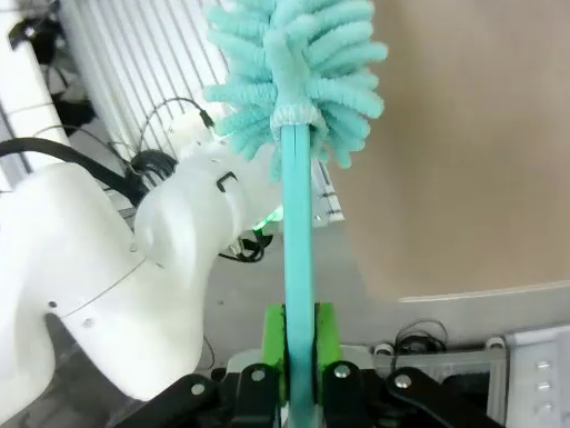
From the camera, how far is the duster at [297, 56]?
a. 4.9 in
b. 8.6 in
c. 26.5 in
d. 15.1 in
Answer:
a. 4.9 in
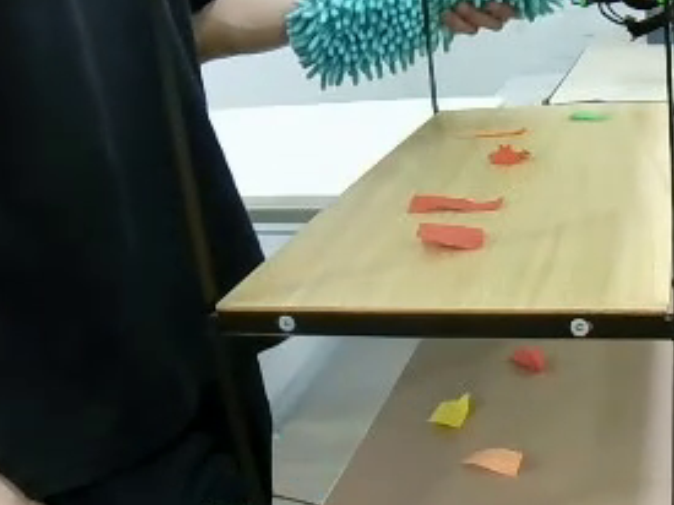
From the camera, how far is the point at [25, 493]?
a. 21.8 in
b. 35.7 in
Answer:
a. 21.8 in
